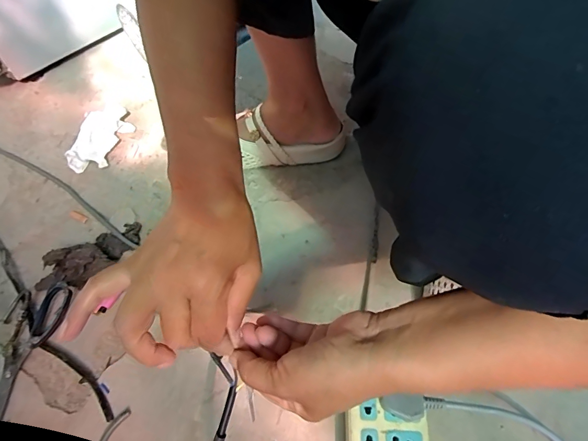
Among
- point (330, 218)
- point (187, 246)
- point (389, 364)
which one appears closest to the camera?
point (389, 364)

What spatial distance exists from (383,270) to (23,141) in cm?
64.8

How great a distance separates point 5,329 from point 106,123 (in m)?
0.355

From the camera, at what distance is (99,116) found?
2.143 ft

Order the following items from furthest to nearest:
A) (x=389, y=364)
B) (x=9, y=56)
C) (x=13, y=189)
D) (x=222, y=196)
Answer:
(x=9, y=56) → (x=13, y=189) → (x=222, y=196) → (x=389, y=364)

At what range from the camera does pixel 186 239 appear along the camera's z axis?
253mm

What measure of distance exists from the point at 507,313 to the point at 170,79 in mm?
286

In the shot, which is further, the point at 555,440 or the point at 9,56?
the point at 9,56

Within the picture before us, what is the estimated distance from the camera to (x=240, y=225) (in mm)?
271

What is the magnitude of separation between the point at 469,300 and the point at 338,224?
29.2cm

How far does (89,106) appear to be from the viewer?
71.5 cm

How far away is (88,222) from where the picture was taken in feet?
1.860

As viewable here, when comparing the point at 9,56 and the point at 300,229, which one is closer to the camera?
the point at 300,229

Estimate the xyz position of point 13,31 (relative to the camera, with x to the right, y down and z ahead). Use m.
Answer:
(-0.515, -0.348, 0.694)

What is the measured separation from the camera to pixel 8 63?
71.0 cm

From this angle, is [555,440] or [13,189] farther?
[13,189]

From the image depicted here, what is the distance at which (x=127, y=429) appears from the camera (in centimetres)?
39.6

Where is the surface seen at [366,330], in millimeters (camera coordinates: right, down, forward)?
(48, 73, 249)

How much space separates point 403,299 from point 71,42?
2.670ft

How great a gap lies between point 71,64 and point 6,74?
0.120 m

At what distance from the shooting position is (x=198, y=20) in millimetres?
291

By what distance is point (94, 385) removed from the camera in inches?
16.74

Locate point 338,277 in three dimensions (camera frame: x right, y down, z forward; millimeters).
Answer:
(57, 72, 479)
